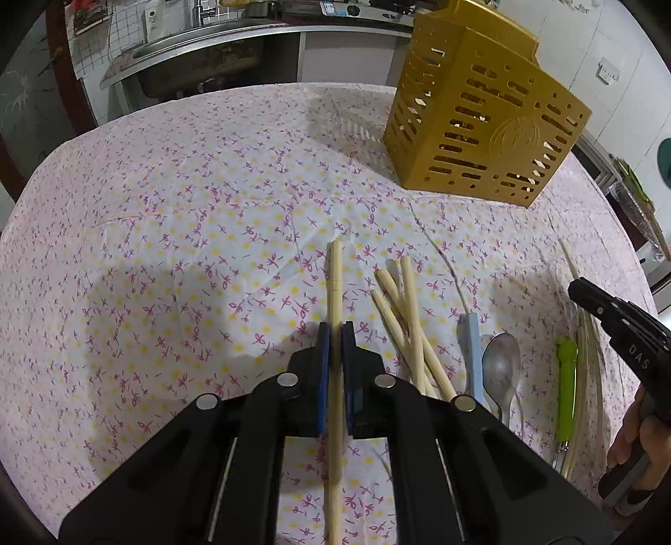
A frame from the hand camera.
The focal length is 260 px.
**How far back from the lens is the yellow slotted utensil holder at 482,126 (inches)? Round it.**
It's 5 inches away.

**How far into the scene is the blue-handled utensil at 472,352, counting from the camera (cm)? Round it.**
It's roughly 12 centimeters from the lens.

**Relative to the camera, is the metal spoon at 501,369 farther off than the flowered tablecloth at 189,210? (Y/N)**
N

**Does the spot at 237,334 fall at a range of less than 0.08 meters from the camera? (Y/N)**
N

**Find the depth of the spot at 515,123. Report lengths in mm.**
127 millimeters.

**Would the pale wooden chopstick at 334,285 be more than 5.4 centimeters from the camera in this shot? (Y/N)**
Y

